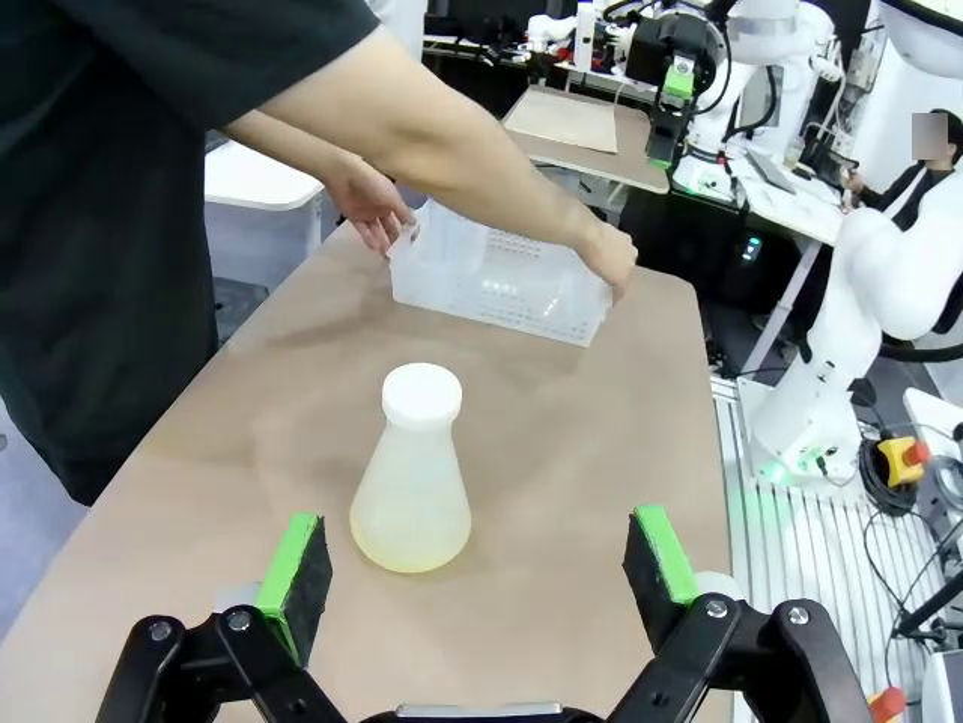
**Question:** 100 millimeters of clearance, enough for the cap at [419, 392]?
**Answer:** yes

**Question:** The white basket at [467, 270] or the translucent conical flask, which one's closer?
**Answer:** translucent conical flask

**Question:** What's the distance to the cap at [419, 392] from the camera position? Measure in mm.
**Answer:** 347

